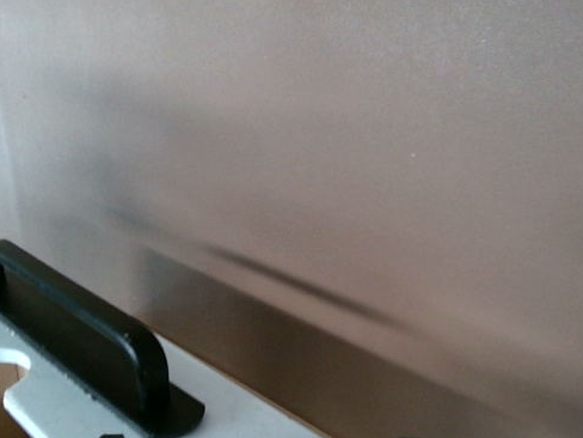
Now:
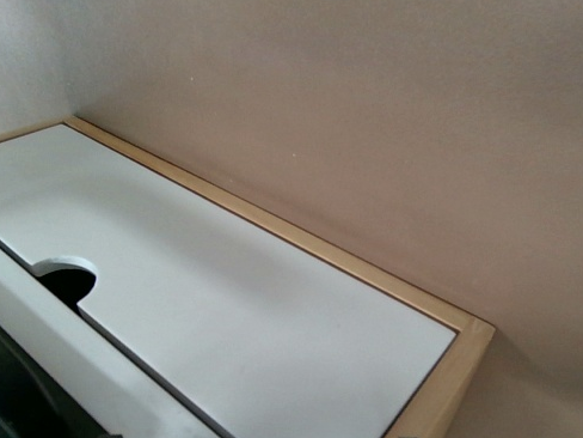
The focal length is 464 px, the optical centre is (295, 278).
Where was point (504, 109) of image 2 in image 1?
[423, 375]
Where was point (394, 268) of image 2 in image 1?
out of view
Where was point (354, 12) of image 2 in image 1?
[342, 313]
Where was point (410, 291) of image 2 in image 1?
out of view
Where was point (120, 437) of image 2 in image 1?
on the gripper
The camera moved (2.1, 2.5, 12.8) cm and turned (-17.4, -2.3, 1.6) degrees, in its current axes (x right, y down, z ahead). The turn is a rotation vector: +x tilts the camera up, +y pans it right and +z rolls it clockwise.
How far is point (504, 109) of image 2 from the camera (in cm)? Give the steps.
Match in image 1: (423, 375)
Lens distortion: small
Without the rotation = (423, 375) rotated by (17.4, 2.3, -1.6) degrees = (442, 229)
Shift in y = 229 - 109 = 120 px
Pixels from centre = 229 - 278 = -49 px
Depth = (focal length * move down - pixels from centre * move ahead) / shift = (464 * 2.5 - (-49) * 12.8) / 120 = (1160 - (-627.2)) / 120 = 1787.2 / 120 = 14.9 cm
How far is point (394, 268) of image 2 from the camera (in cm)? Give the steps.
Match in image 1: out of view, so can't triangulate
Estimated depth: about 21.3 cm
